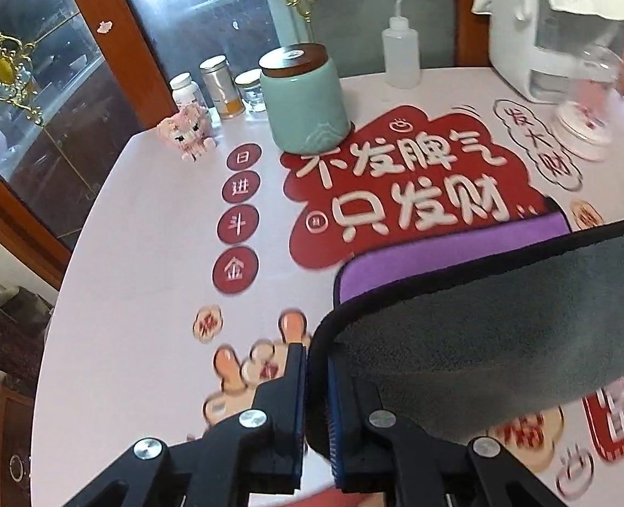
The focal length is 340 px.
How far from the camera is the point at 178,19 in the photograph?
19.11 inches

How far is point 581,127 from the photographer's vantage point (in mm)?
351

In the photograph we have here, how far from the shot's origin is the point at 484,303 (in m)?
0.124

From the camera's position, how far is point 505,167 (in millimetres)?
388

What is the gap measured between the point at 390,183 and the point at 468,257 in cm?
13.8

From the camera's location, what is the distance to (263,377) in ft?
0.970

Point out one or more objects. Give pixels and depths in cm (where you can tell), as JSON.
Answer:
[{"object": "towel", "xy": [519, 325]}, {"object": "table", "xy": [136, 237], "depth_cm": 44.2}]

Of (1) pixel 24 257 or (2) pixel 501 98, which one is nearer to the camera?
(2) pixel 501 98

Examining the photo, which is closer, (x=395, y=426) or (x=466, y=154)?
(x=395, y=426)

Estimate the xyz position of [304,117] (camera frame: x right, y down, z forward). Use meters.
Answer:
(-0.009, -0.174, 0.406)

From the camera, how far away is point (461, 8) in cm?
48.0

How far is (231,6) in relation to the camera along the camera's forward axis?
0.484 meters

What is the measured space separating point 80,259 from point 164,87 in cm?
37.6

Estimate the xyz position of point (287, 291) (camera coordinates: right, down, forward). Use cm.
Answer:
(-2.5, 3.9, 34.4)

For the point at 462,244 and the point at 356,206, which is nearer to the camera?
the point at 462,244

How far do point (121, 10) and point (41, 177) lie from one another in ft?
2.472

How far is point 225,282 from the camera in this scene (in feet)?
1.199

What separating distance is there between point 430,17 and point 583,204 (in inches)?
18.19
